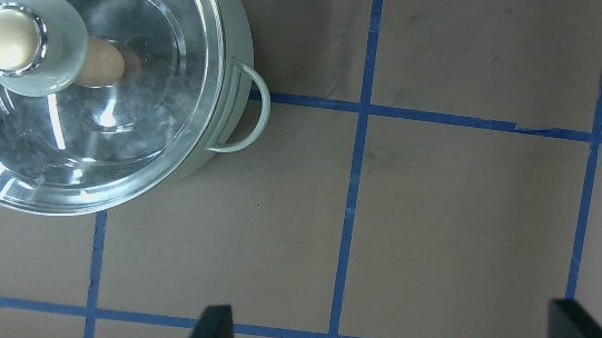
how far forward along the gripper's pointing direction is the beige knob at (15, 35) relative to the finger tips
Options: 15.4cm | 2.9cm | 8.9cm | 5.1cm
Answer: 15.4cm
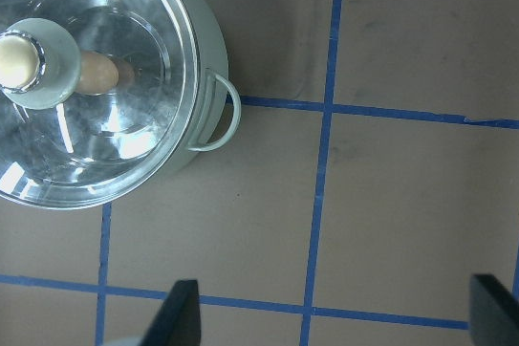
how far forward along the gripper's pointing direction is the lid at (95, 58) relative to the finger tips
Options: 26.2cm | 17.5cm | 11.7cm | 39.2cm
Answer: 26.2cm
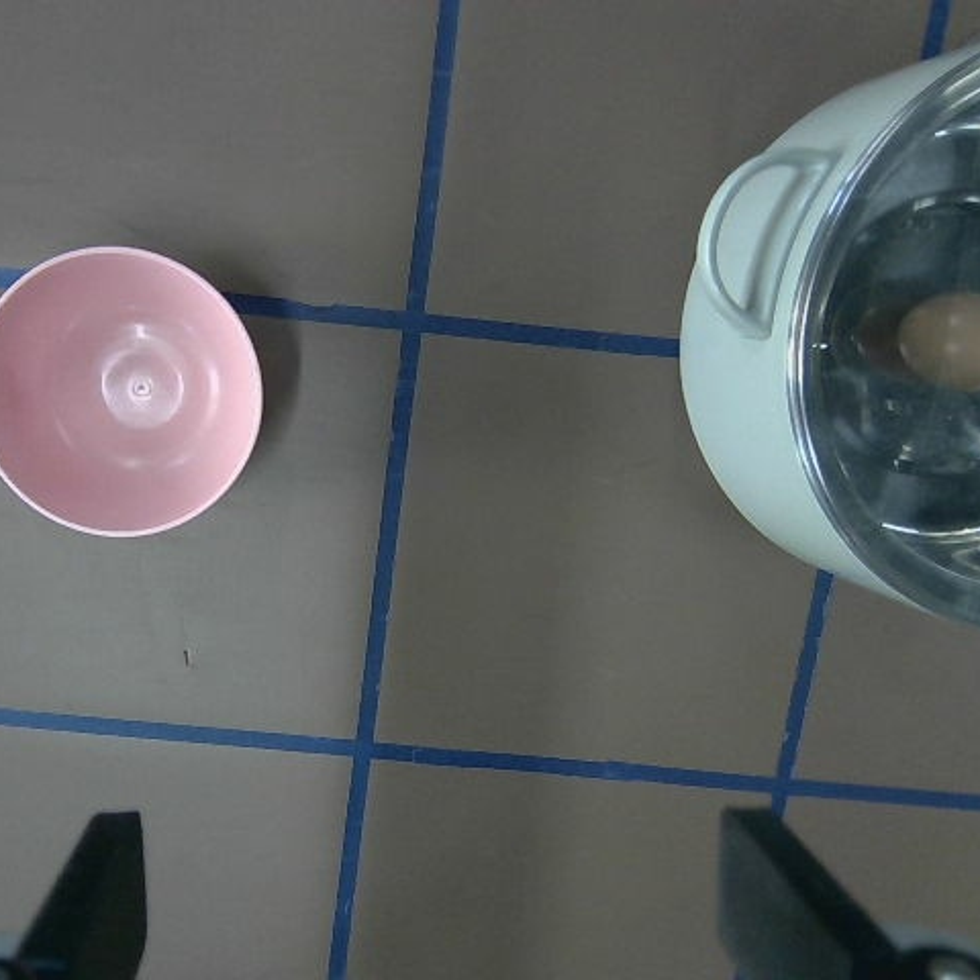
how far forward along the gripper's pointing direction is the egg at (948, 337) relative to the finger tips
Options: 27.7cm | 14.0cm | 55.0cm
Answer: 27.7cm
